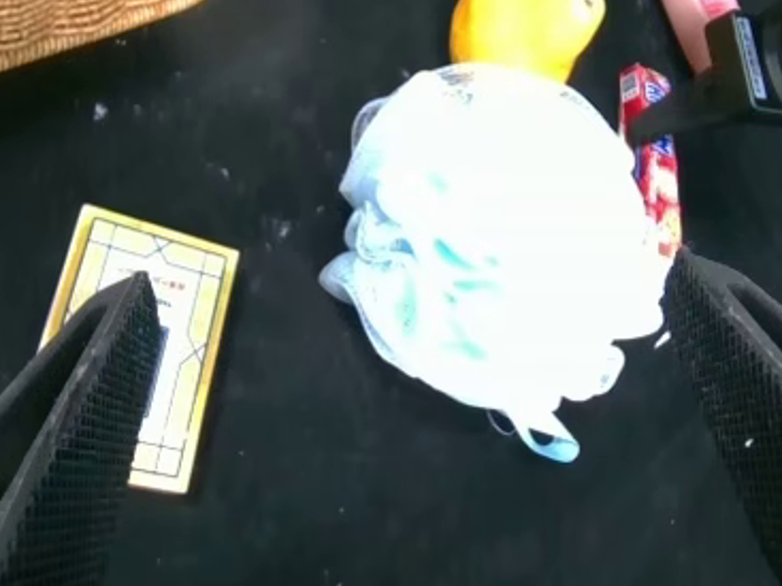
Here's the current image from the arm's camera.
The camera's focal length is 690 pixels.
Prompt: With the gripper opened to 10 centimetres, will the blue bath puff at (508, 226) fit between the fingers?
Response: nope

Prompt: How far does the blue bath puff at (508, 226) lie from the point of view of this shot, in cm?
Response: 25 centimetres from the camera.

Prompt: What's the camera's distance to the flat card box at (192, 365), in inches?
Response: The depth is 10 inches.

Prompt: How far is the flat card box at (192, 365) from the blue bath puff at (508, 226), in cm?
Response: Looks like 13 centimetres.

